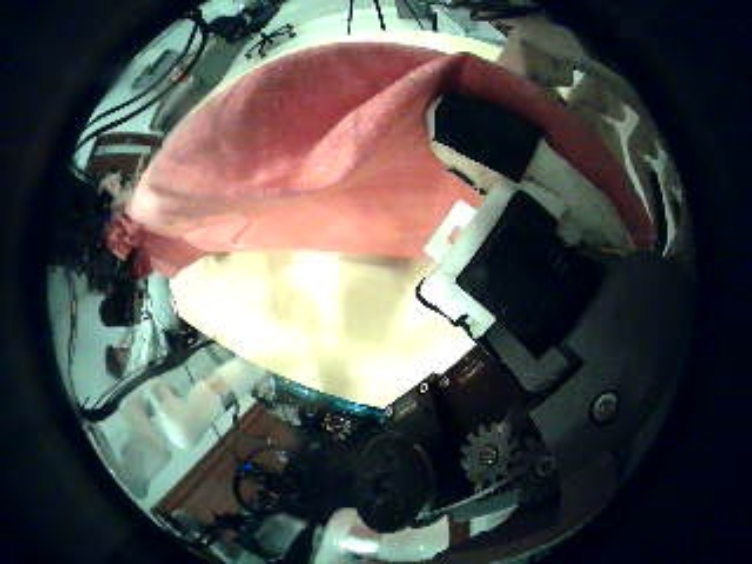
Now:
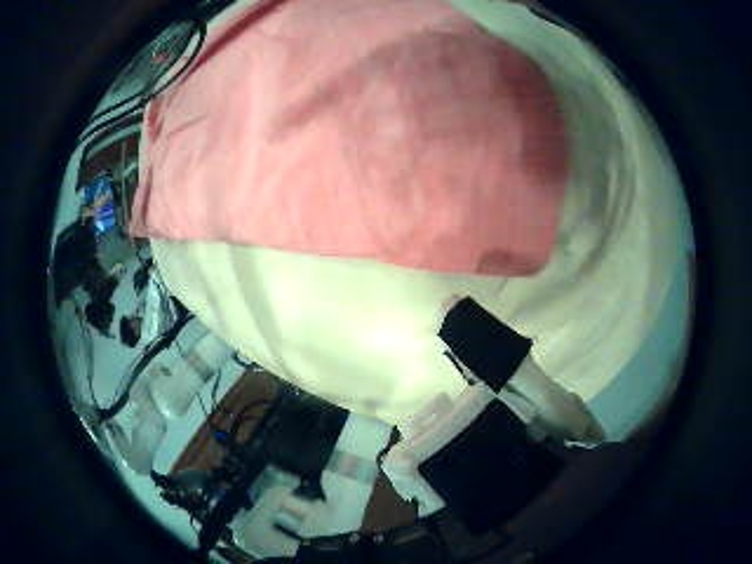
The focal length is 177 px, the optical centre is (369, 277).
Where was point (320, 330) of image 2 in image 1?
[411, 306]
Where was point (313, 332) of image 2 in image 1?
[403, 311]
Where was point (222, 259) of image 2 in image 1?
[316, 258]
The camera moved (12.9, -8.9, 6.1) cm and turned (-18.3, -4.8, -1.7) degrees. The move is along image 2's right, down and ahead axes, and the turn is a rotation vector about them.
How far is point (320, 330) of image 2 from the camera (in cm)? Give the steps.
Same point in image 1: (411, 306)
Lens distortion: small
With the camera's turn undone = (411, 306) rotated by (18.3, 4.8, 1.7) degrees = (427, 250)
Shift in x = 427 - 320 = 107 px
Pixels from centre = 427 - 369 = 58 px
Depth = (focal length × move right - pixels from centre × move ahead) / shift = (177 × 12.9 - 58 × 6.1) / 107 = (2283.3 - 353.8) / 107 = 1929.5 / 107 = 18.0 cm
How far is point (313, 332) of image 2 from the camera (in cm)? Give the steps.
Same point in image 1: (403, 311)
Lens distortion: small
With the camera's turn undone = (403, 311) rotated by (18.3, 4.8, 1.7) degrees = (418, 255)
Shift in x = 418 - 313 = 105 px
Pixels from centre = 418 - 369 = 49 px
Depth = (focal length × move right - pixels from centre × move ahead) / shift = (177 × 12.9 - 49 × 6.1) / 105 = (2283.3 - 298.9) / 105 = 1984.4 / 105 = 18.9 cm
